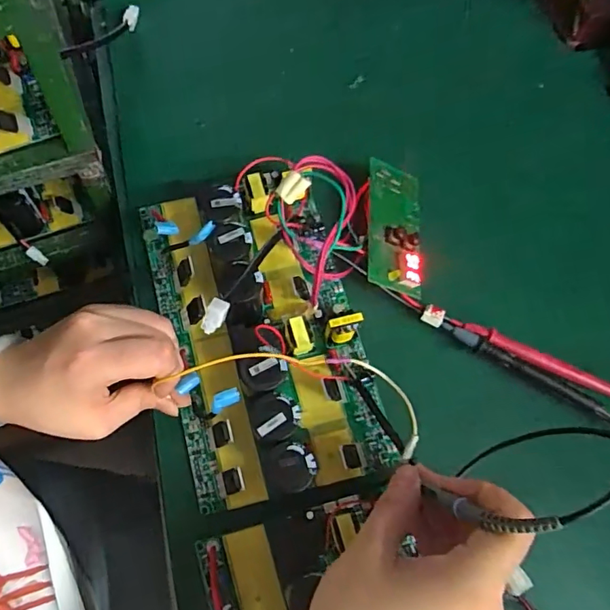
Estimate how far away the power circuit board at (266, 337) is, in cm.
34.4
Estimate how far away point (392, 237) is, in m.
0.366
